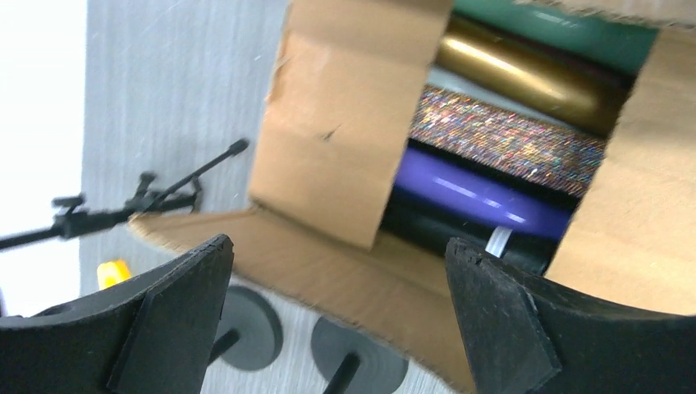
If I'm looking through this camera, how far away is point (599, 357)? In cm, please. Around 6.1 centimeters.
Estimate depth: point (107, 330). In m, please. Around 0.070 meters.
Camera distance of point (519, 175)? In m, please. Around 0.236 meters.
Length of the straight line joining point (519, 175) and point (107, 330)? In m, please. Around 0.236 meters.
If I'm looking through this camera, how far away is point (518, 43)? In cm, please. Around 22.2 centimeters.
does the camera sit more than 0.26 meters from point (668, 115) No.
